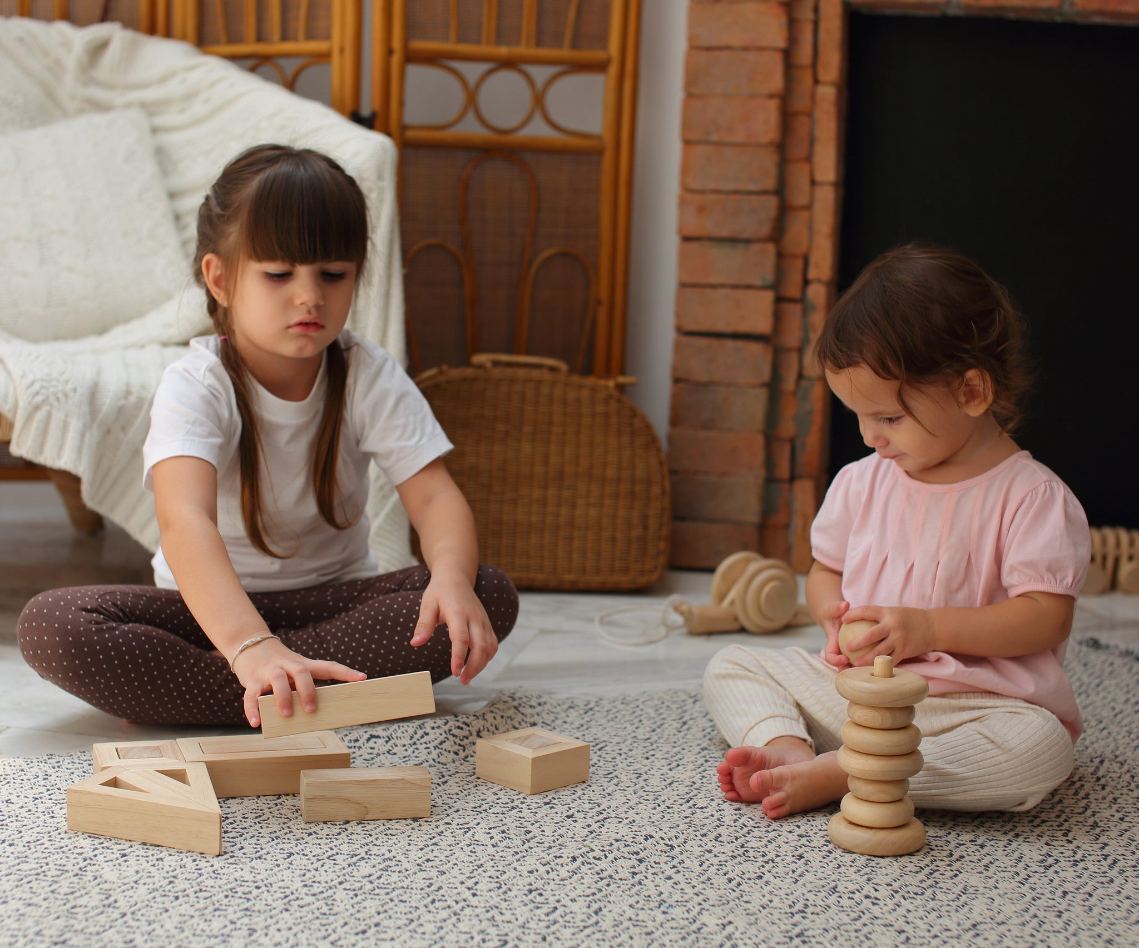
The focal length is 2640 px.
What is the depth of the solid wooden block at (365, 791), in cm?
202.2
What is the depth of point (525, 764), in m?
2.100
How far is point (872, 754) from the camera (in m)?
1.982
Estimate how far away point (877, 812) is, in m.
1.997
